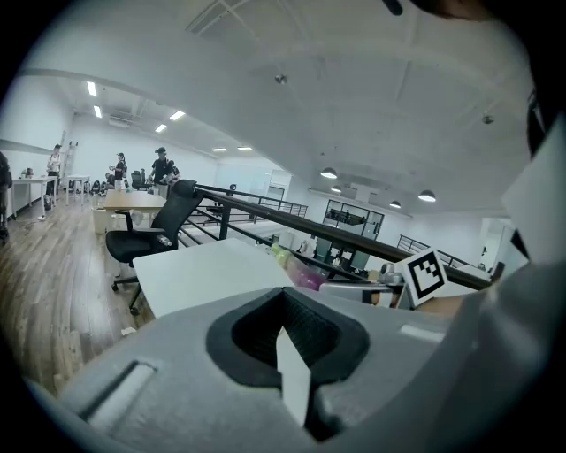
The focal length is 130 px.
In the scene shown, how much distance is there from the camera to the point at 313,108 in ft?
8.380

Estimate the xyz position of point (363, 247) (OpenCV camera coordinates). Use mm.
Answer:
(404, 114, 616)

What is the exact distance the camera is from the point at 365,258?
23.278 ft

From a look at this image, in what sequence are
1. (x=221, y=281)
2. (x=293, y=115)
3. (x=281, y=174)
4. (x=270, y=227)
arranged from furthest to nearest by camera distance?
(x=281, y=174)
(x=270, y=227)
(x=293, y=115)
(x=221, y=281)

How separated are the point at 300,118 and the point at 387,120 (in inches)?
86.30

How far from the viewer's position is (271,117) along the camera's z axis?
8.712 ft

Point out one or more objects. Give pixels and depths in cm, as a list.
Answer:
- eggplant (298, 272): 21.1 cm

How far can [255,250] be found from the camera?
29.66 inches

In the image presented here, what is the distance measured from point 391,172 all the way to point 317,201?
3936 mm

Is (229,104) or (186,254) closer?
(186,254)

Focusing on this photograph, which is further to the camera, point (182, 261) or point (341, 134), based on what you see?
point (341, 134)

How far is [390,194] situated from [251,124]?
6740 millimetres

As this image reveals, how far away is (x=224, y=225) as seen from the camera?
1.054 metres

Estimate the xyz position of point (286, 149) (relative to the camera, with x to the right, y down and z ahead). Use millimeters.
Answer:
(109, -2306, 3786)

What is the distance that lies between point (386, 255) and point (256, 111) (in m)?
3.239

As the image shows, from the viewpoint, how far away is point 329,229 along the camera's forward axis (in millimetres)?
701

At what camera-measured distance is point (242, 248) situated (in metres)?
0.737

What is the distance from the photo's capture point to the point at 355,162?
457.9 centimetres
